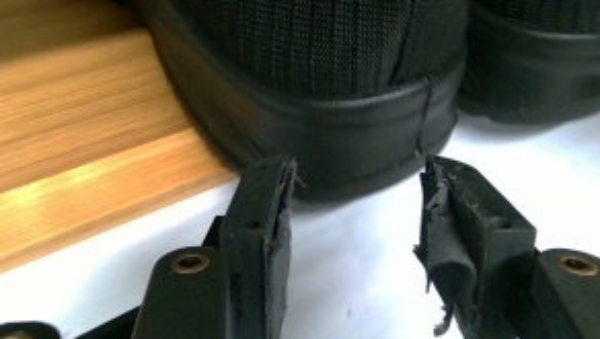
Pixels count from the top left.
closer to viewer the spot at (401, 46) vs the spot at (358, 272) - the spot at (401, 46)
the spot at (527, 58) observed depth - 15.4 cm
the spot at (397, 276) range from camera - 14.5 cm
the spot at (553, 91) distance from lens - 16.0 cm
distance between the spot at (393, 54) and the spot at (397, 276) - 7.2 cm
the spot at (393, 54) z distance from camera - 11.4 cm
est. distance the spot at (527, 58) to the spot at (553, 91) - 1.8 cm
